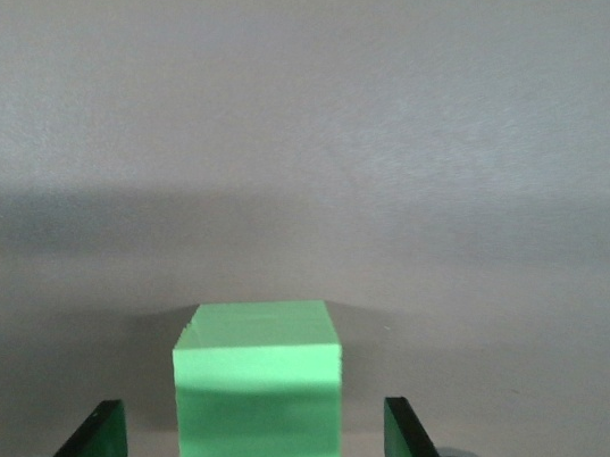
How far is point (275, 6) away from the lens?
20.1 cm

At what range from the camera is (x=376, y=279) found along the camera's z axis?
218 millimetres

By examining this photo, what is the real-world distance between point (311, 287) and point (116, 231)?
99 mm

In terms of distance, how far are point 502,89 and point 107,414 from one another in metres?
0.212

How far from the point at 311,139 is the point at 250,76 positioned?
40 mm

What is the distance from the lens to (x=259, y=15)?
20.1 cm

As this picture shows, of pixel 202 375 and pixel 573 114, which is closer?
pixel 202 375

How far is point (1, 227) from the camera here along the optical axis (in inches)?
8.11

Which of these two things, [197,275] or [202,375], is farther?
[197,275]

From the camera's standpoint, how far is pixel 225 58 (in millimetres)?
202

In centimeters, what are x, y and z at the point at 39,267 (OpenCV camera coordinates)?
(-13.1, 1.9, 20.9)

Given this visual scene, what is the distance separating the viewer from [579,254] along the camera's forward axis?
0.222 metres

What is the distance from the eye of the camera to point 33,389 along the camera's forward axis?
21.5 centimetres

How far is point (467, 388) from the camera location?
22.7cm

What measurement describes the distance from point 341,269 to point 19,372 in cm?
17.2

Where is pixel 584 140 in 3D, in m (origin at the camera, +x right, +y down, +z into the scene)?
(0.133, -0.042, 0.215)

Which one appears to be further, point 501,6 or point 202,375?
point 501,6

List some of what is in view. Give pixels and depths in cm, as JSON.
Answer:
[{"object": "green block", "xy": [256, 412], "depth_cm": 15.6}]
